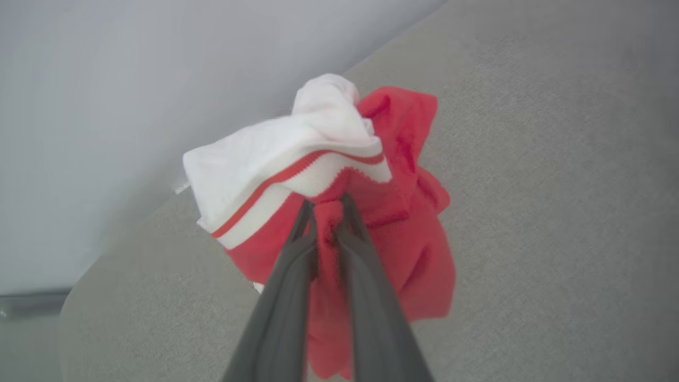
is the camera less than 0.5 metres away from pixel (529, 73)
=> Yes
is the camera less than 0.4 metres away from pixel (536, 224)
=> Yes
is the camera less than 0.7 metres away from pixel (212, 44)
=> Yes
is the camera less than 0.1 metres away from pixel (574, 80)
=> No
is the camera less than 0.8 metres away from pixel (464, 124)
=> Yes
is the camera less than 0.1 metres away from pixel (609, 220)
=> No
